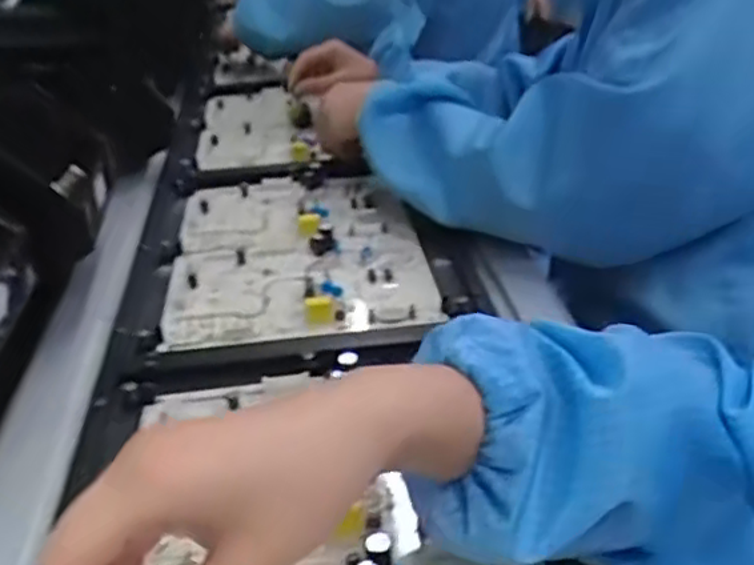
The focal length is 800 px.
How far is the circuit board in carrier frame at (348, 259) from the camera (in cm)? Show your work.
Endpoints: (150, 344), (476, 309)
Physical size ≈ 27.5 cm
Size in pixels = √((476 − 150)² + (344 − 309)²) = 328 px
Depth = focal length × physical size / size in pixels = 800 × 27.5 / 328 = 67.1 cm
